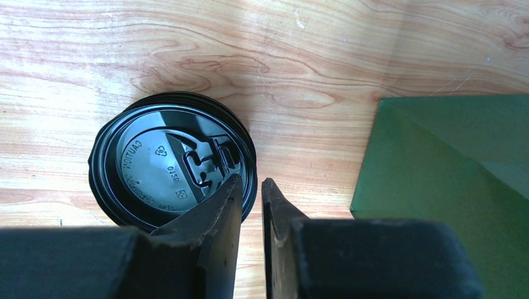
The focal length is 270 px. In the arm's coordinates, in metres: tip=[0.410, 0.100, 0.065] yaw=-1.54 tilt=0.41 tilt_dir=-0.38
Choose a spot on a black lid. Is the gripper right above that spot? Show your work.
Black lid: at (173, 146)
Where the gripper would land: (248, 170)
Offset right in the picture ≈ -0.043 m
Offset up in the picture ≈ 0.014 m
Picture right, in the arm's axes = (cos(yaw), sin(yaw)) = (cos(-1.54), sin(-1.54)) = (0.031, -1.000)
Picture up, in the arm's axes = (-sin(yaw), cos(yaw)) = (1.000, 0.031)
Move = offset right × picture right + offset up × picture up = -0.043 × (0.031, -1.000) + 0.014 × (1.000, 0.031) = (0.013, 0.043) m
Target = tip + move = (0.410, 0.100) + (0.013, 0.043) = (0.423, 0.143) m
Length of the move = √(0.013² + 0.043²) = 0.045 m
Lined up (within 0.02 m)? 0.045 ≥ 0.02, so no
